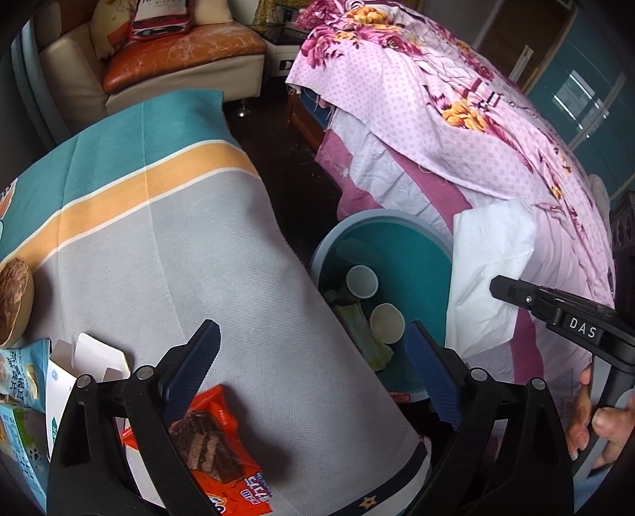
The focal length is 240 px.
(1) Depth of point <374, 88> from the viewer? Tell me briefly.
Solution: Close to 349 mm.
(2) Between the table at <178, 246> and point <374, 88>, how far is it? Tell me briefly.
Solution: Around 408 mm.
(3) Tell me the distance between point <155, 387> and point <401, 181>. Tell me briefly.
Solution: roughly 455 mm
